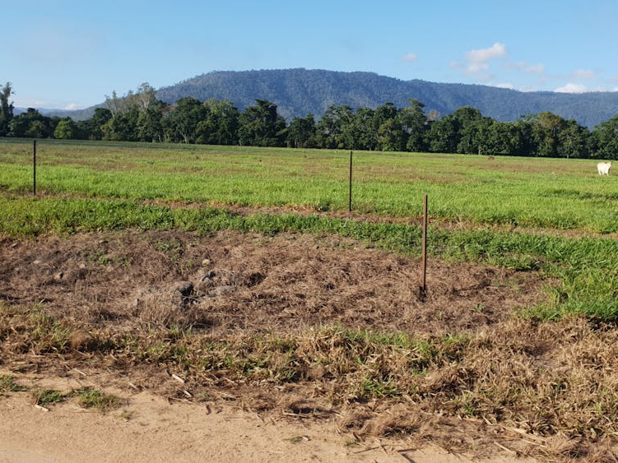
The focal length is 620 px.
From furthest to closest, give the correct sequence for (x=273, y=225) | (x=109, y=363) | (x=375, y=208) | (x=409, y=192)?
1. (x=409, y=192)
2. (x=375, y=208)
3. (x=273, y=225)
4. (x=109, y=363)

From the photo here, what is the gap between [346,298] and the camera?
6587 millimetres

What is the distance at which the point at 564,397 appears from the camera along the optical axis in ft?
14.3

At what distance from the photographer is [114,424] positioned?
3.80 meters

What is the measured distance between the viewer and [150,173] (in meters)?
20.8

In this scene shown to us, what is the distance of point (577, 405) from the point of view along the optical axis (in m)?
4.19

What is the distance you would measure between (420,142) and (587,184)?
56196 mm

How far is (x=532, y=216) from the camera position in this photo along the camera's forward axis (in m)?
12.1

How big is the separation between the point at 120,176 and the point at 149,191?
496 centimetres

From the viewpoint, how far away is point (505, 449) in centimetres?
370

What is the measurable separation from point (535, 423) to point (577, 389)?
2.08 feet

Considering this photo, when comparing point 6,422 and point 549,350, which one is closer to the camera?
point 6,422

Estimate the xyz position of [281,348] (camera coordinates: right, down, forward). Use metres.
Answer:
(-0.24, 0.98, 5.17)

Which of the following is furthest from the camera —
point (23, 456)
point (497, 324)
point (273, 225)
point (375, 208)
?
point (375, 208)

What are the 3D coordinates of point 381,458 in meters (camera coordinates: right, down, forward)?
(0.41, 1.30, 3.53)

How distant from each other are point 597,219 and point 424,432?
381 inches

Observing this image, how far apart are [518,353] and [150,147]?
155 ft

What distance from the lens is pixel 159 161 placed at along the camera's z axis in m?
29.7

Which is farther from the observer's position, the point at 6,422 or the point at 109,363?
the point at 109,363

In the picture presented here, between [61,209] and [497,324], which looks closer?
[497,324]

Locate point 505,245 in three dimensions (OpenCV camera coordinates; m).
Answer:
(2.66, 0.19, 8.46)

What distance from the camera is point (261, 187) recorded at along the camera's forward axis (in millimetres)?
16353

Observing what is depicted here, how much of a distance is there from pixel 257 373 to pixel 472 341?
192 cm
